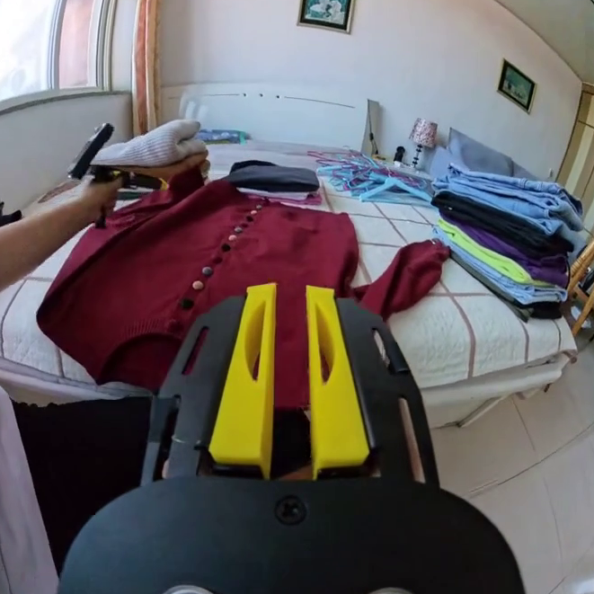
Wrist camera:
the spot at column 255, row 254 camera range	44.1 centimeters
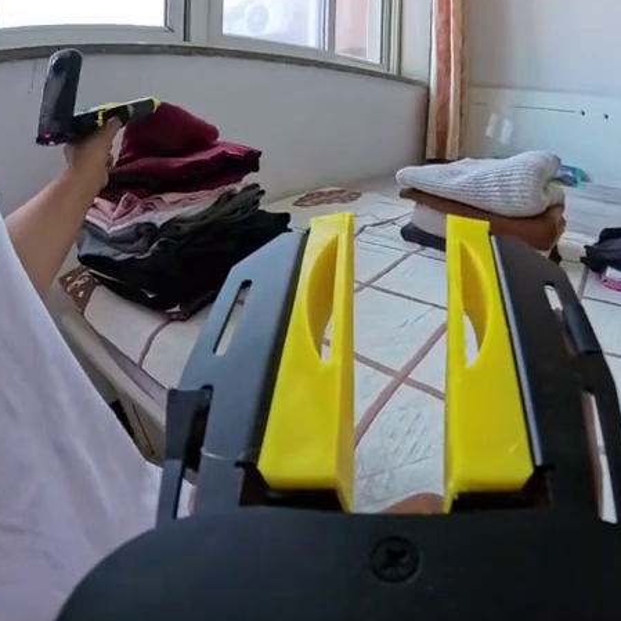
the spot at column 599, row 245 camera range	64.2 centimeters
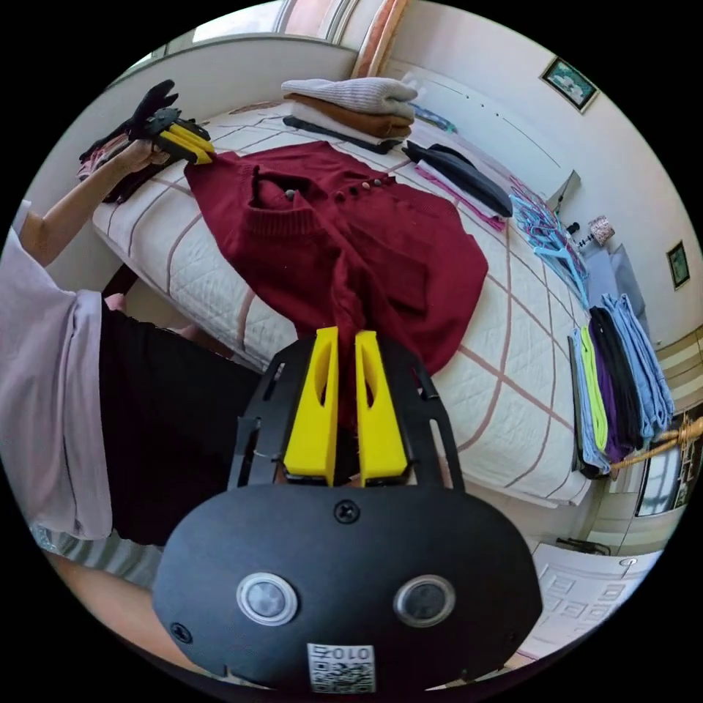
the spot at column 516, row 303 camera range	33.0 centimeters
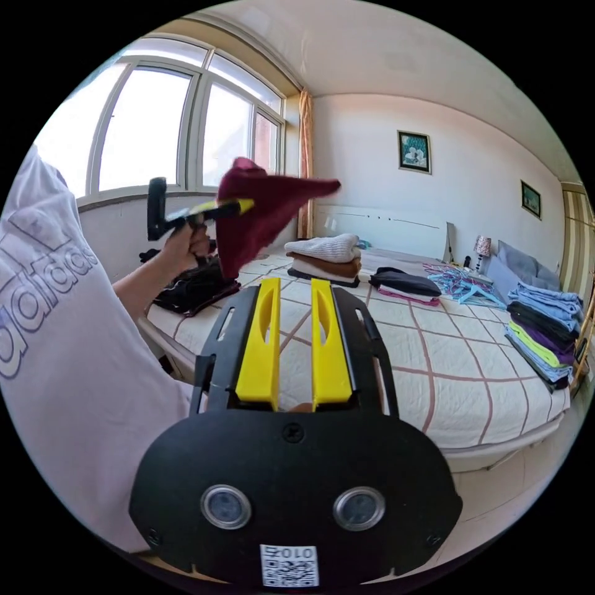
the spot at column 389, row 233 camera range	192.0 centimeters
